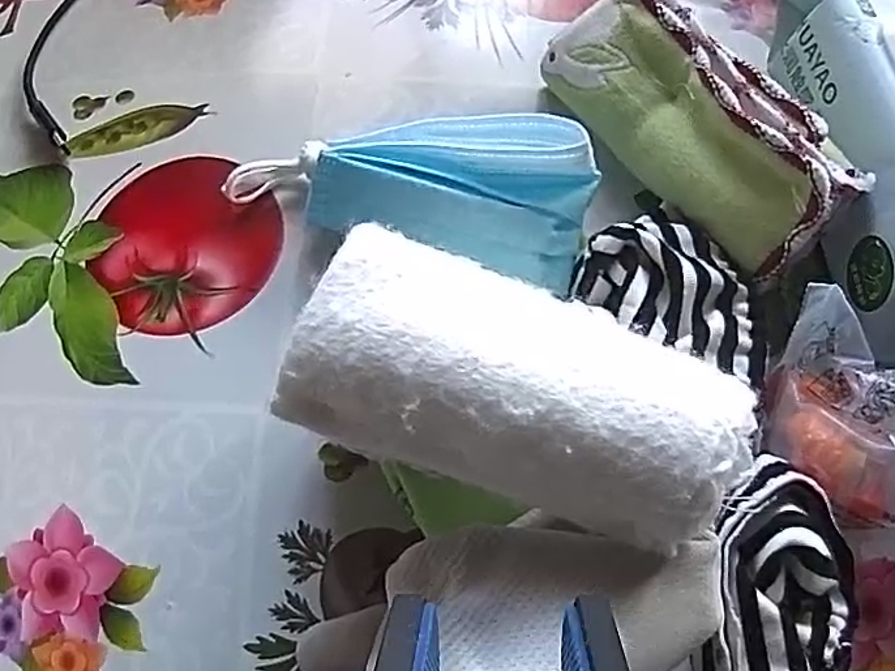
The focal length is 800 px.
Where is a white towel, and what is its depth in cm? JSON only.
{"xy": [420, 358], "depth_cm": 16.8}
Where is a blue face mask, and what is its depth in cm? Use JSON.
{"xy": [485, 187], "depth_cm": 22.8}
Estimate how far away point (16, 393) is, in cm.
22.7
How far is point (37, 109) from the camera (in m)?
0.250
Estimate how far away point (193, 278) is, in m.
0.243
